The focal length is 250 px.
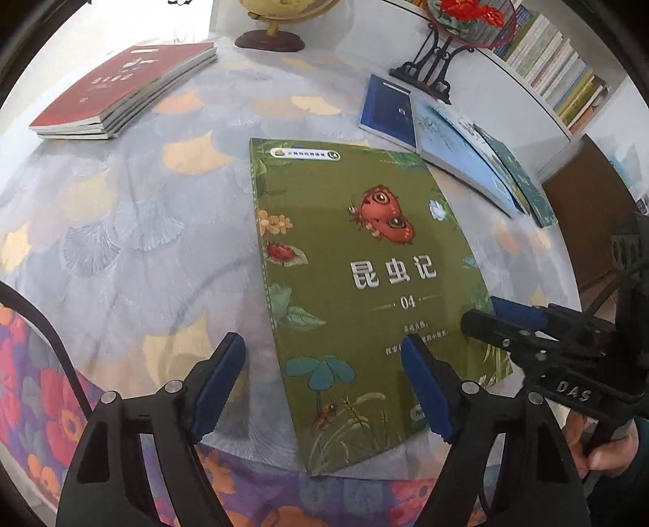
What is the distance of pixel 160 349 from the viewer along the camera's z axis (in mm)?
100

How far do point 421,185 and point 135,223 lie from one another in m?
0.223

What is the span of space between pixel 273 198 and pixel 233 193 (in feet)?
0.087

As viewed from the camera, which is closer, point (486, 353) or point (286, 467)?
point (286, 467)

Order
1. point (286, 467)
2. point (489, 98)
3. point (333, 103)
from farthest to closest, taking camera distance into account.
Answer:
point (489, 98) > point (333, 103) > point (286, 467)

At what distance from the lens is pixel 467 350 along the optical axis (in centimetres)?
14.4

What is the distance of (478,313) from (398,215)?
0.091 metres

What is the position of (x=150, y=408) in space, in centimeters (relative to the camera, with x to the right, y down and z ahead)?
(-5.4, 4.3, 5.5)

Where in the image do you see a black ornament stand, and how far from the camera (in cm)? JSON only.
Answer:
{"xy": [429, 68], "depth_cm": 36.6}

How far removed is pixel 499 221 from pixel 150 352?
0.342m

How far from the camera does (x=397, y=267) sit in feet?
0.511

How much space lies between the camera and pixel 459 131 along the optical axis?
0.896 feet

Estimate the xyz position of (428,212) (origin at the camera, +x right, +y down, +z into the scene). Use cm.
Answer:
(8.8, -4.8, 18.8)

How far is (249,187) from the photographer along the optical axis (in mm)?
154

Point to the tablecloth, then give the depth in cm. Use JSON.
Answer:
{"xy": [142, 226], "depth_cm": 12.2}

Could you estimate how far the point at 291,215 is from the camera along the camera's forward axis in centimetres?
15.0

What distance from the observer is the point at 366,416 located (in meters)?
0.112

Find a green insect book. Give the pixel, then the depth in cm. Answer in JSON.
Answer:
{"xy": [357, 292], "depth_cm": 14.0}

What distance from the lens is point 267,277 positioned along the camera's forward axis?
12.9 cm

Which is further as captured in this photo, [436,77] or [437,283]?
[436,77]
